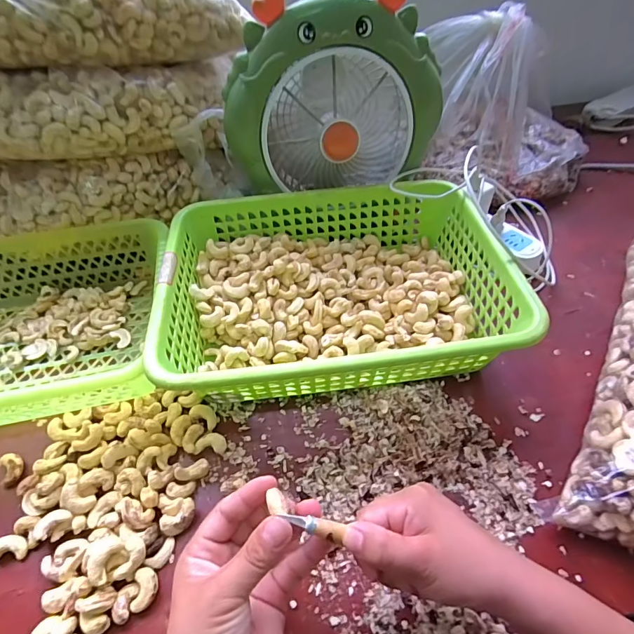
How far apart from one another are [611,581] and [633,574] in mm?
18

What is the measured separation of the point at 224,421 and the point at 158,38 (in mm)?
425

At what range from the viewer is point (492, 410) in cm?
38.3

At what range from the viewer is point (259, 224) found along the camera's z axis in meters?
0.496

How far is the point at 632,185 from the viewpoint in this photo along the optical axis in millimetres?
637

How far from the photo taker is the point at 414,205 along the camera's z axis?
0.510m

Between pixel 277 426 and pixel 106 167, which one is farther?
pixel 106 167

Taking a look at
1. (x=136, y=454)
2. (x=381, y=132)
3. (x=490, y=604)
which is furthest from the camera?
(x=381, y=132)

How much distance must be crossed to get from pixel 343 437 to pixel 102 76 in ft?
1.534

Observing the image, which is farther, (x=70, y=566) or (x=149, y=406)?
(x=149, y=406)

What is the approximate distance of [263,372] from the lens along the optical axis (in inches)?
12.34

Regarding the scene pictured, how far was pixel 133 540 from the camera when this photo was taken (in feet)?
0.972

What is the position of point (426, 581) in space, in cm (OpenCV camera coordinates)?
(6.2, 14.9, 22.0)

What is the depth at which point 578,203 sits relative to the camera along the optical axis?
0.639 m

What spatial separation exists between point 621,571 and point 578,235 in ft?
1.444

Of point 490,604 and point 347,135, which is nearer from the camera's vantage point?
point 490,604

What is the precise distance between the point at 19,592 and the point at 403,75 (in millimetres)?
605

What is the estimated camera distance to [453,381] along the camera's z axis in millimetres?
406

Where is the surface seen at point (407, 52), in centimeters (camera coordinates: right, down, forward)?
(10.1, -29.5, 43.6)

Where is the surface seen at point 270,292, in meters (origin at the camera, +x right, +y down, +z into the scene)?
(-0.052, -0.027, 0.436)

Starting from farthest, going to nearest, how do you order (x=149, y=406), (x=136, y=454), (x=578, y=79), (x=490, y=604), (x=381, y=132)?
(x=578, y=79) > (x=381, y=132) > (x=149, y=406) > (x=136, y=454) > (x=490, y=604)

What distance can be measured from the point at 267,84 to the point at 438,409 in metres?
0.393

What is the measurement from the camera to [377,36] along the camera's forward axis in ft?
1.379
